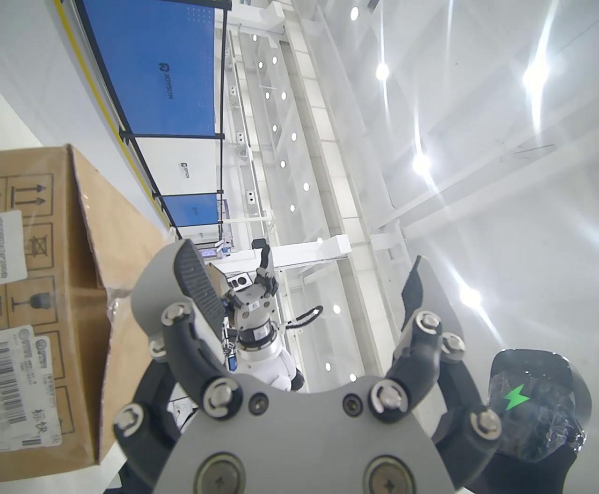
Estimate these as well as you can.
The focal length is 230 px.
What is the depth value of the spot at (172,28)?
Maybe 1.63 m.
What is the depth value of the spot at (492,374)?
Maybe 0.46 m.
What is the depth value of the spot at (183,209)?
Maybe 4.36 m.
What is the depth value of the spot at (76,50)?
Maybe 1.47 m.
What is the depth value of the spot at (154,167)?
Maybe 3.07 m.
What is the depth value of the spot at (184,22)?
Maybe 1.62 m.
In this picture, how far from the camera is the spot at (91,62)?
1.71 m or so.
